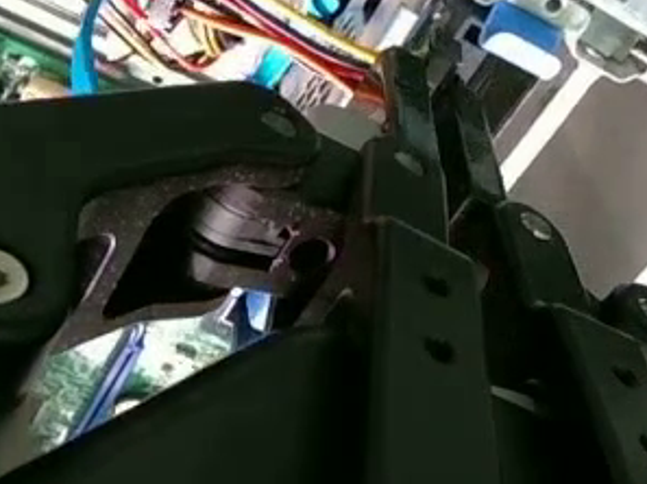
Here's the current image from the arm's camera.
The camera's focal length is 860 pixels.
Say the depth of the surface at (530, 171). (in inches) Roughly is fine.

Estimated at 12in.

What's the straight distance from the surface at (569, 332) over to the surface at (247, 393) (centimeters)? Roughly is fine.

The distance is about 4cm.

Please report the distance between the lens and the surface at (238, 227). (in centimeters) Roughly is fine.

It's about 12cm away.

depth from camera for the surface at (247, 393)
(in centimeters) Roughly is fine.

Maybe 8cm.

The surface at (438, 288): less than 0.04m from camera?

no

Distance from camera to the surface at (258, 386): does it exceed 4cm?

yes

